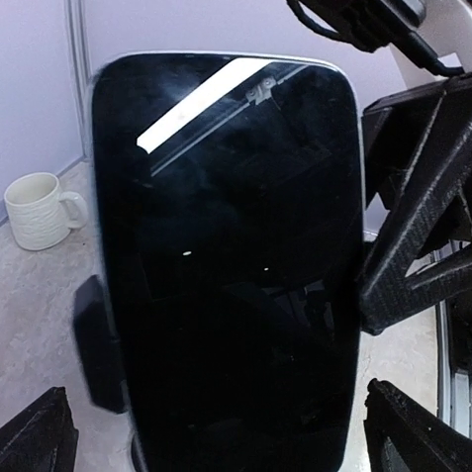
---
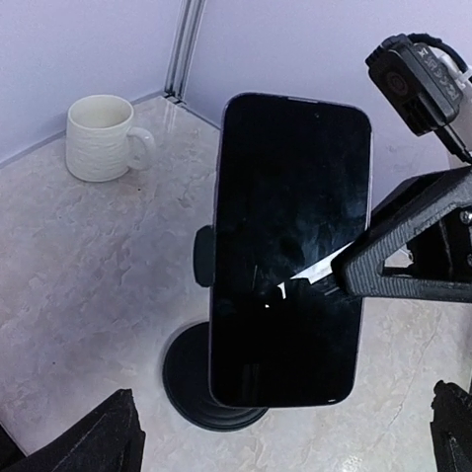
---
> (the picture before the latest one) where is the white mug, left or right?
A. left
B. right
A. left
